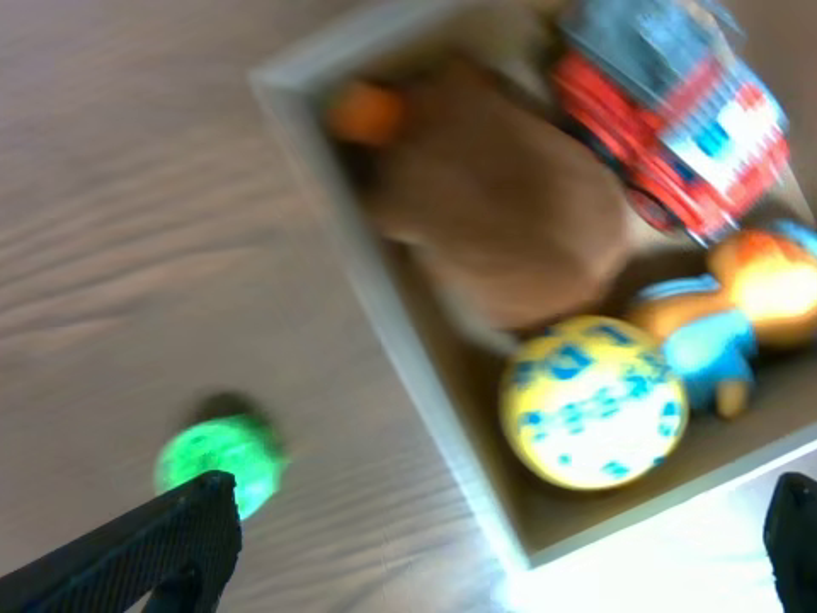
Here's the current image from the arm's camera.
Q1. To keep the green ball at <227, 443> in the shot while discarding one half, right or left, which half goes?
A1. Right.

Q2. Suppose the yellow lettered ball at <594, 401> gets carried past the green ball at <227, 443> to its far side. Would it go right or left across the image?
A2. Left.

Q3. To tow the yellow lettered ball at <594, 401> closer to the centre of the photo, which side of it should the rope be tied to, left or right?
A3. Left.

